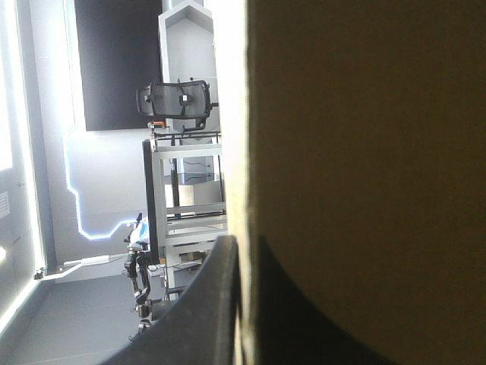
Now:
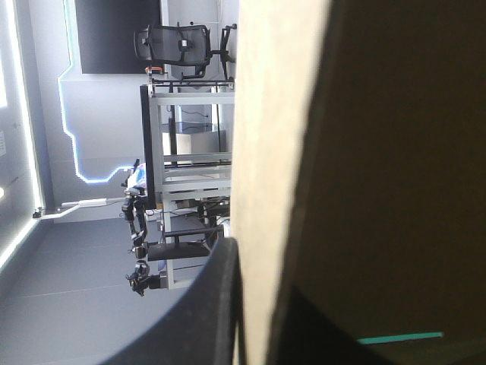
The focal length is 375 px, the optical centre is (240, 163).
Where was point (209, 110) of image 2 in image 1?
[211, 161]
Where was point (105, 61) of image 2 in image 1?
[109, 118]
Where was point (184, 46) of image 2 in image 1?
[185, 100]
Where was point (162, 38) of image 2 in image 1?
[163, 94]
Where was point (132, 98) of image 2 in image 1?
[136, 153]
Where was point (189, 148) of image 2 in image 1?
[192, 199]
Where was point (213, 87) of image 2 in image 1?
[213, 138]
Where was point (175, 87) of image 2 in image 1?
[176, 139]
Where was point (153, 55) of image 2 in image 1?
[155, 111]
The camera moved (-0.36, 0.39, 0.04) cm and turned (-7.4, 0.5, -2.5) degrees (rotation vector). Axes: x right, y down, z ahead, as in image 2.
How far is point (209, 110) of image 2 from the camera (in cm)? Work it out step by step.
Same point in image 1: (211, 161)
Lens distortion: small
Without the rotation = (211, 161) rotated by (7.4, -0.5, 2.5) degrees = (209, 111)
Shift in y = 111 - 110 = 1 px, too small to triangulate
Depth ~ 424.6 cm
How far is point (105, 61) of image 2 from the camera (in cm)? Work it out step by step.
Same point in image 1: (109, 118)
Lens distortion: small
Without the rotation = (109, 118) rotated by (7.4, -0.5, 2.5) degrees = (105, 62)
Shift in y = 62 - 61 = 1 px, too small to triangulate
Depth ~ 422.5 cm
